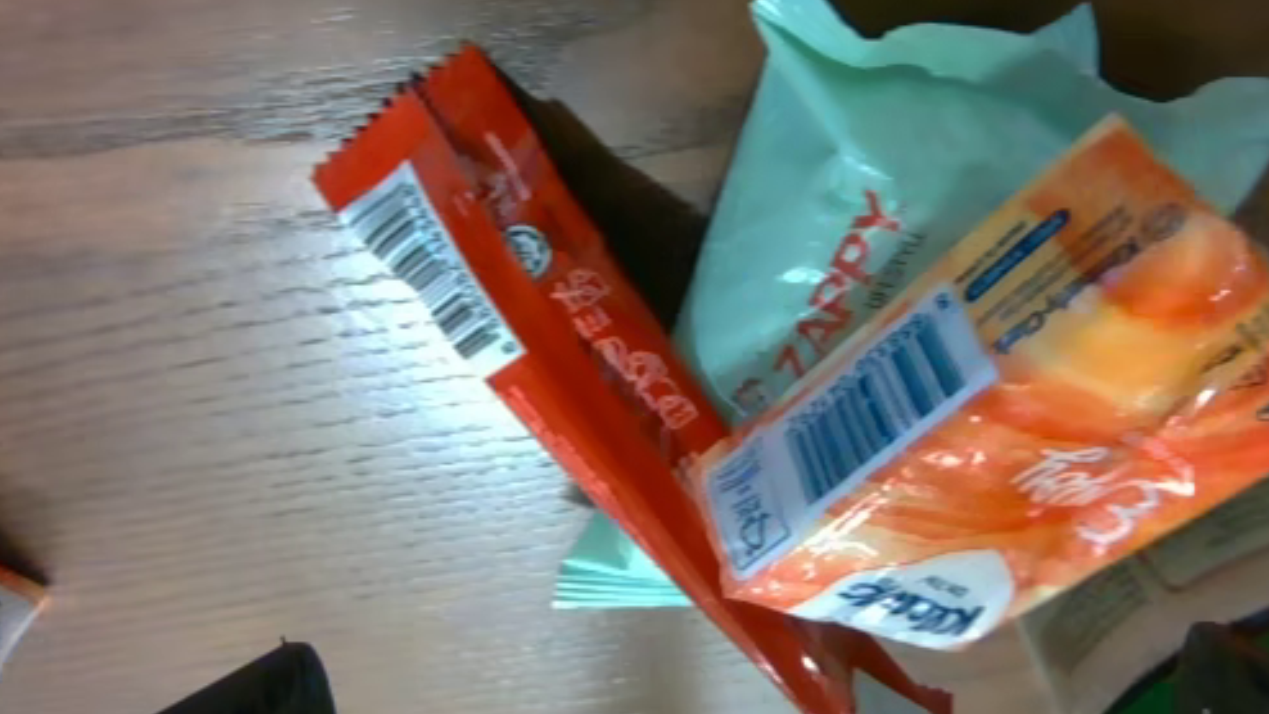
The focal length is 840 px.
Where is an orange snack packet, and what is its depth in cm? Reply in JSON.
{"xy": [1093, 378], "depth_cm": 9.0}
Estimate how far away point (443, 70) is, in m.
0.115
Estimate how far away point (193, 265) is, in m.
0.132
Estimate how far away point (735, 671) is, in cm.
22.6
